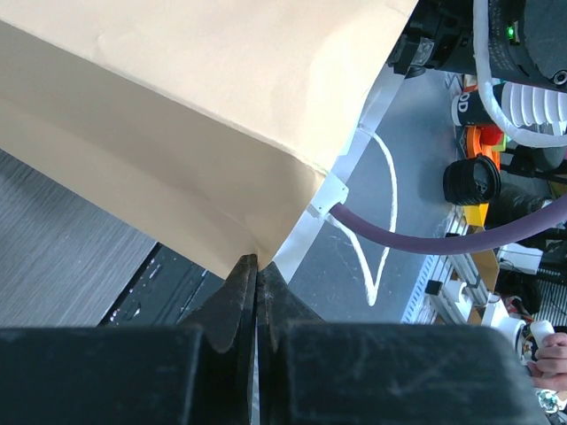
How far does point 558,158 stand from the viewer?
1541mm

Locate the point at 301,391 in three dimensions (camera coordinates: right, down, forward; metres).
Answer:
(0.001, 0.015, 0.032)

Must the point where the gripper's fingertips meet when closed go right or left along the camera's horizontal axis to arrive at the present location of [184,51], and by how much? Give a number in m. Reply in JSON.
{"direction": "left", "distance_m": 0.021}

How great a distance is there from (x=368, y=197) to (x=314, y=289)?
0.575ft

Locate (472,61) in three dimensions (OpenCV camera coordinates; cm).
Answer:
(9.4, -7.5, 19.5)

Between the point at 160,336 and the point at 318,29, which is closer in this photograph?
the point at 160,336

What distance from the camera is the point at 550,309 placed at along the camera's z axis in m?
2.931

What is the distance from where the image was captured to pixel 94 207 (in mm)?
316

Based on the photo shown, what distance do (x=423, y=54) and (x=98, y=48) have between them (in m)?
0.152

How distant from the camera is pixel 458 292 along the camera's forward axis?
0.784m

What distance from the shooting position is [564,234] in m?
2.858

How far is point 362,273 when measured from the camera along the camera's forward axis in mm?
598

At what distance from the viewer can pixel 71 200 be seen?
0.993 ft

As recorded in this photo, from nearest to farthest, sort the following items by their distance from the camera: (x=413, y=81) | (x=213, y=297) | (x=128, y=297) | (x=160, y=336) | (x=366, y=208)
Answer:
(x=160, y=336) → (x=213, y=297) → (x=128, y=297) → (x=366, y=208) → (x=413, y=81)

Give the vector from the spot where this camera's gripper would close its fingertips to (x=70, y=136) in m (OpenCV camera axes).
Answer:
(-0.079, -0.051, 0.008)

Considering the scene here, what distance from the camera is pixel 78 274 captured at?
309 mm

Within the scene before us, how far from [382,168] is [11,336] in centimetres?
62.6

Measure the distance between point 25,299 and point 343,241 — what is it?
15.72 inches

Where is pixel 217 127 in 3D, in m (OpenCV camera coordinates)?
(-0.021, -0.027, 0.118)

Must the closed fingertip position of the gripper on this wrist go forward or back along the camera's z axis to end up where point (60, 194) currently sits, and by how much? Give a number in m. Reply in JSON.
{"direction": "forward", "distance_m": 0.148}

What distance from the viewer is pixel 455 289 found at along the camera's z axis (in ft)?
2.560

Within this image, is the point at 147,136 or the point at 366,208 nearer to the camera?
the point at 147,136

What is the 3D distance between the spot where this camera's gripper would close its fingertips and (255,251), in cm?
0.7

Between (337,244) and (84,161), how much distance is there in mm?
424

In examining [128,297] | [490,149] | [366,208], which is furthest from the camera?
[490,149]

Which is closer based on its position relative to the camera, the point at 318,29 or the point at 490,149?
the point at 318,29

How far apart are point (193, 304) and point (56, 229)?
0.151 meters
